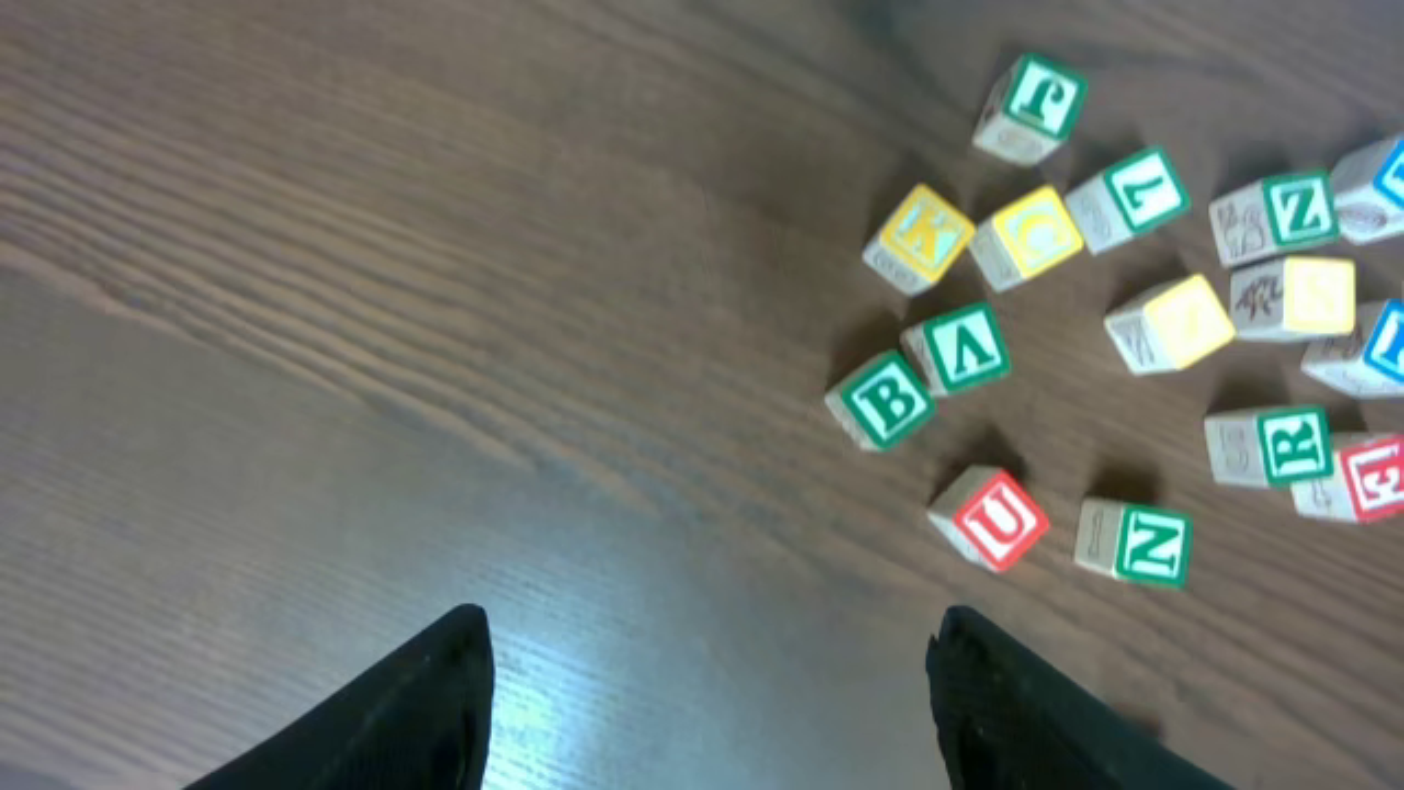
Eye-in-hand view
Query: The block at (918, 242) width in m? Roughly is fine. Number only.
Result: 0.03
